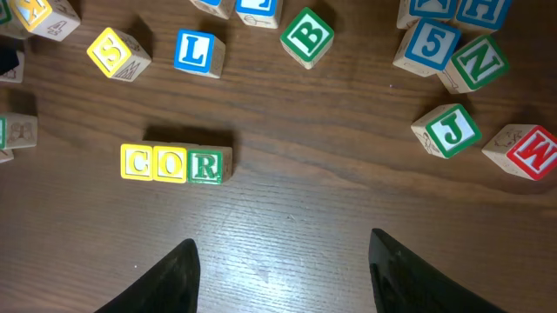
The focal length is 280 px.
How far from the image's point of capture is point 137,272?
287 mm

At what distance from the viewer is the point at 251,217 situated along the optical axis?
26.3 centimetres

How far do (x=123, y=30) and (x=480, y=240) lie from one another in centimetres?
36.6

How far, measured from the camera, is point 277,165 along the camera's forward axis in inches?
9.99

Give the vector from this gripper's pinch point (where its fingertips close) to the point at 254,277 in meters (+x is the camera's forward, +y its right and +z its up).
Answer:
(0.176, -0.020, -0.083)

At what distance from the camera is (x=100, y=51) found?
0.23m

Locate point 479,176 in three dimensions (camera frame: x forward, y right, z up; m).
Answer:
(0.232, 0.169, -0.017)

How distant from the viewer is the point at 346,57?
23.4 cm

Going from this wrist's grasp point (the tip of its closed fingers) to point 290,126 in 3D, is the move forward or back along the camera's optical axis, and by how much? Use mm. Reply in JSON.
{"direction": "forward", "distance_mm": 153}

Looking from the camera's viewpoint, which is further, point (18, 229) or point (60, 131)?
point (18, 229)

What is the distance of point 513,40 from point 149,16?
0.987 ft

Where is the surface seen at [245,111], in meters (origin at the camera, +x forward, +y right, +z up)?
(0.251, -0.026, 0.039)

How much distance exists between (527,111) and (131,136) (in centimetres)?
34.0

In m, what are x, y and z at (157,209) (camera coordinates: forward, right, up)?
(0.275, -0.116, -0.053)

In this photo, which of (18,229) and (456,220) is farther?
(18,229)

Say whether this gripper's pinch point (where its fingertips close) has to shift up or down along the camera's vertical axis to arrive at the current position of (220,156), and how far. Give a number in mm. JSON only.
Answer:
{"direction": "up", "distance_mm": 33}

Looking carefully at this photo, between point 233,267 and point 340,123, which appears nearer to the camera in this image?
point 340,123

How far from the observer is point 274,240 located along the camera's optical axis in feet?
0.86

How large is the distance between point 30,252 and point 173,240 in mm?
166

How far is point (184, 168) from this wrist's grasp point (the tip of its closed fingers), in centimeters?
16.0

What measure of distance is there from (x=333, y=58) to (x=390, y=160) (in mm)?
98

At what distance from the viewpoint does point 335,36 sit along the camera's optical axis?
0.23 meters

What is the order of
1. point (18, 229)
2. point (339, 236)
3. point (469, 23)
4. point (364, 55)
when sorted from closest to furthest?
1. point (469, 23)
2. point (364, 55)
3. point (339, 236)
4. point (18, 229)

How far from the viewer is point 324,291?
0.26 m

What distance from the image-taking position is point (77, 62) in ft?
0.87

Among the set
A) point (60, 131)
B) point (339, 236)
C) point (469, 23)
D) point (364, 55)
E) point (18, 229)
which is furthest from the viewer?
point (18, 229)

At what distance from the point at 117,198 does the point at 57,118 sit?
9.8 cm
